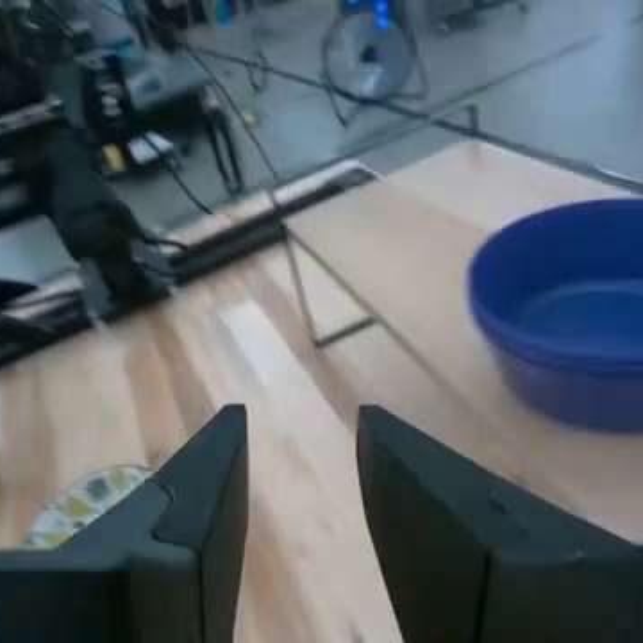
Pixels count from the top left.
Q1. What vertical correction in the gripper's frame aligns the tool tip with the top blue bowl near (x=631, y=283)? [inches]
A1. 1.1 down

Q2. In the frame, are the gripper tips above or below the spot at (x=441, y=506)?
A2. above

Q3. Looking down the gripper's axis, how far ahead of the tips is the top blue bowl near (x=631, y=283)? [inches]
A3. 7.5

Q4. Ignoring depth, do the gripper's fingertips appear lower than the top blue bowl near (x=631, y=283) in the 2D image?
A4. yes

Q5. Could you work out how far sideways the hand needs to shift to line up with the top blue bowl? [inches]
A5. 7.4 to the right

